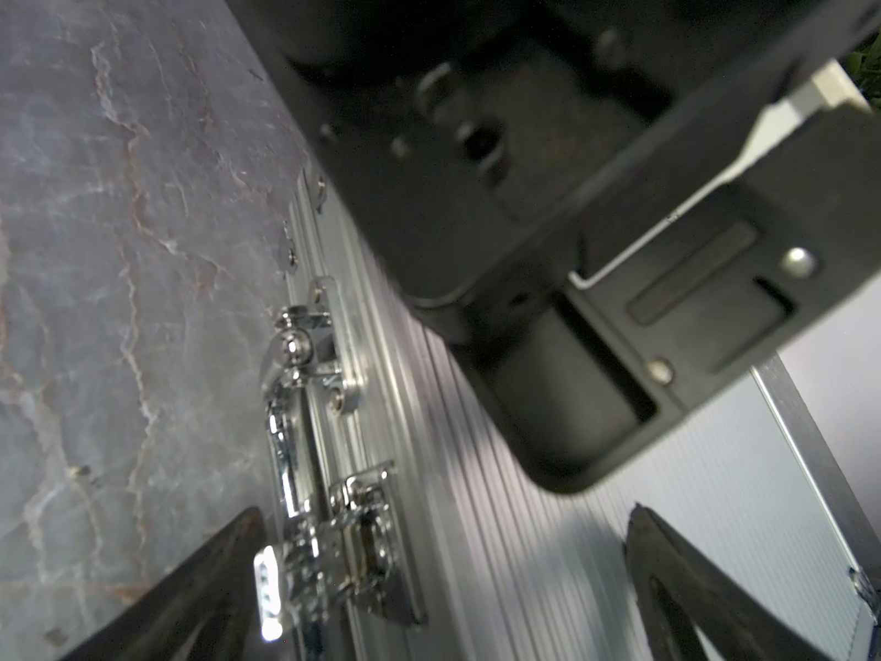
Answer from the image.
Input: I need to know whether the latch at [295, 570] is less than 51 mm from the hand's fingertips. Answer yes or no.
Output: Yes.
